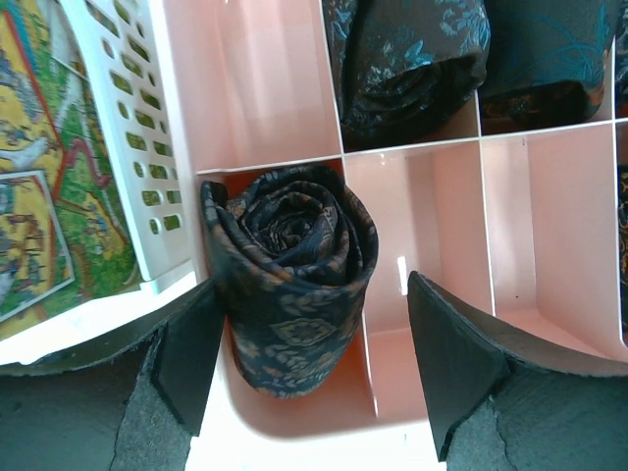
Question: Before I do anything, I need to know how wide the fabric at <292, 242> is. Report lengths in centimetres. No need to be exact.
Answer: Approximately 5 centimetres.

Question: distance camera the fabric at <292, 242>
Report lengths in centimetres. No need to be exact.
Answer: I'd estimate 13 centimetres.

Question: In the real world, how long is the fabric at <292, 242>? Report lengths in centimetres. No need to be exact.
Answer: Roughly 8 centimetres.

